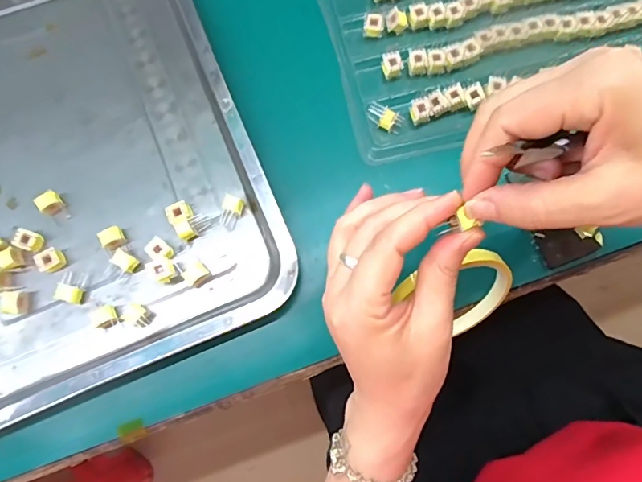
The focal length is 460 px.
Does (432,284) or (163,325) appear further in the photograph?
(163,325)

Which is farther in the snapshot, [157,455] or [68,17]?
[157,455]

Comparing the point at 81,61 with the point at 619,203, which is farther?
the point at 81,61

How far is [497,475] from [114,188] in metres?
0.35

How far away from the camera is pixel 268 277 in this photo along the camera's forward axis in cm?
33.9

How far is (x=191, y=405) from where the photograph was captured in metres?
0.33

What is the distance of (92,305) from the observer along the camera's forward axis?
34.2 centimetres

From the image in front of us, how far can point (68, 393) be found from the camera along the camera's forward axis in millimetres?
312

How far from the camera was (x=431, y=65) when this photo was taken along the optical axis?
1.191 feet

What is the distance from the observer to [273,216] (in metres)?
0.34

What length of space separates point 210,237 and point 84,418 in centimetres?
15.2

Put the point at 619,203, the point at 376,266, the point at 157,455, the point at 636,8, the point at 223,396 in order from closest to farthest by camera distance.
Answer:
the point at 619,203 < the point at 376,266 < the point at 223,396 < the point at 636,8 < the point at 157,455

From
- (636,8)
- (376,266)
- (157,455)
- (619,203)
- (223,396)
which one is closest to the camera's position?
(619,203)

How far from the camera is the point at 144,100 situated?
0.38 meters

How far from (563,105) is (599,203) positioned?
0.04 m

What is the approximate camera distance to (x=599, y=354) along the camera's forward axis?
1.436ft

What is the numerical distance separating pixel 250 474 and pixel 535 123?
44.14 inches

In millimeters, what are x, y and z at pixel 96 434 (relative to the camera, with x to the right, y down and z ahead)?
(-158, 136, 322)

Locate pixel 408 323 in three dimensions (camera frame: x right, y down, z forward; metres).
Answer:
(0.045, 0.043, 0.236)

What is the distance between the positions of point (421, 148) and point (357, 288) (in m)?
0.18

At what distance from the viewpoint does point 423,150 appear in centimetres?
36.1

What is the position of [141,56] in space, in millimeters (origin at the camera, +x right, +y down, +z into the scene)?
(-149, -153, 380)

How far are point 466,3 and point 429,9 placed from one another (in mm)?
31
